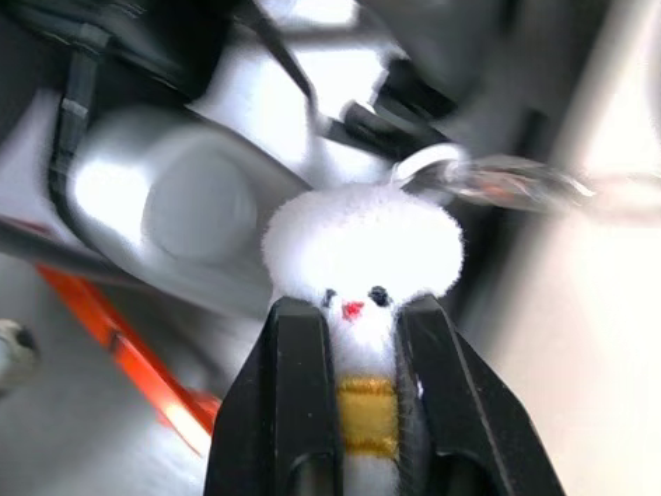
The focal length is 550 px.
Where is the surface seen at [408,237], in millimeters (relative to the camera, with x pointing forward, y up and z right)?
(90, 2, 12)

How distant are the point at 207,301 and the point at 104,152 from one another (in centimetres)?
9.3

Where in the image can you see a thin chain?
[513,173]

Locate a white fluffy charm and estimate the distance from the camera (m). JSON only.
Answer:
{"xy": [363, 244], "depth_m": 0.089}

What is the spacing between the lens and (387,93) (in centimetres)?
73.0

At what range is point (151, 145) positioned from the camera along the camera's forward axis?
0.244 m

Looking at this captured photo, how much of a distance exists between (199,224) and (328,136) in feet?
2.185

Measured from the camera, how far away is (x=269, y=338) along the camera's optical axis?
81mm

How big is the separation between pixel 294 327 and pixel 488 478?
0.031 m

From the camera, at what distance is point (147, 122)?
25.4 centimetres

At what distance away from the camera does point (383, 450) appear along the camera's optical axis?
0.247ft

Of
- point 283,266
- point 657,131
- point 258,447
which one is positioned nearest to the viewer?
point 258,447

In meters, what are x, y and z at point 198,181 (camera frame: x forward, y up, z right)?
(0.252, 0.031, -0.061)

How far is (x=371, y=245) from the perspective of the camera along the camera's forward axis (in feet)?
0.292

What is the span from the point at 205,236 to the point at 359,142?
63.8cm

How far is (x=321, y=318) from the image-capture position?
0.081 m

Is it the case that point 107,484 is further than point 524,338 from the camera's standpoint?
Yes

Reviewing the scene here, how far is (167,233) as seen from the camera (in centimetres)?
25.0

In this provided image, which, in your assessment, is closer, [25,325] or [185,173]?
[185,173]
